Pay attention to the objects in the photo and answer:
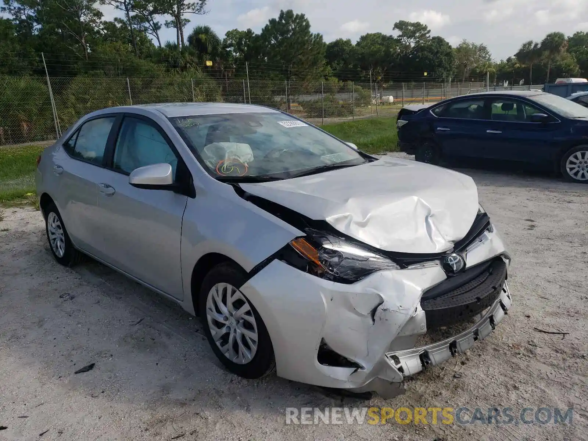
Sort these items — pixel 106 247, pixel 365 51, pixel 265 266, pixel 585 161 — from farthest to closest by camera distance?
1. pixel 365 51
2. pixel 585 161
3. pixel 106 247
4. pixel 265 266

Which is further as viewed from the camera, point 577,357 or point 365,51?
point 365,51

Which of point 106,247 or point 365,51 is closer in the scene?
point 106,247

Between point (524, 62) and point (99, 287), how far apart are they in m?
82.4

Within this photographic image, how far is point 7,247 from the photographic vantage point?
5.78 metres

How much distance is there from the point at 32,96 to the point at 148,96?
4015mm

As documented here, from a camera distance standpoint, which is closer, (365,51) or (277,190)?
(277,190)

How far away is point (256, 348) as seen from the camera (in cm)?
273

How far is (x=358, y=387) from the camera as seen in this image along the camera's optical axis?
247 centimetres

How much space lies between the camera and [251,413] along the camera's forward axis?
8.69 ft

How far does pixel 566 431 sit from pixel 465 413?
466mm

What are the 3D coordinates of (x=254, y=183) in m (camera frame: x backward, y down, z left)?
(-3.11, -0.23, 0.25)

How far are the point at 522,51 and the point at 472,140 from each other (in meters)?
75.2

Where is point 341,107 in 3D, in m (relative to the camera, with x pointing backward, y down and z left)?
(-25.11, -5.79, -2.42)

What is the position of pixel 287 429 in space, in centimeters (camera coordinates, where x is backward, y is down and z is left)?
(-252, 107, 3)

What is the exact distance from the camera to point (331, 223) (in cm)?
260

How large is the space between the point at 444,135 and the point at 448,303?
758 cm

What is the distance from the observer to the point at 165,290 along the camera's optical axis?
3.48 metres

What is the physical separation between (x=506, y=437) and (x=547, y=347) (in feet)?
3.22

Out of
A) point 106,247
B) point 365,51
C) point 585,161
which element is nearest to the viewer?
point 106,247

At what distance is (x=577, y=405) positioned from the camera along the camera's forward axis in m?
2.56

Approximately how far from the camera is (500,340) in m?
3.25

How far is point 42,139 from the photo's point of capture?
16750mm
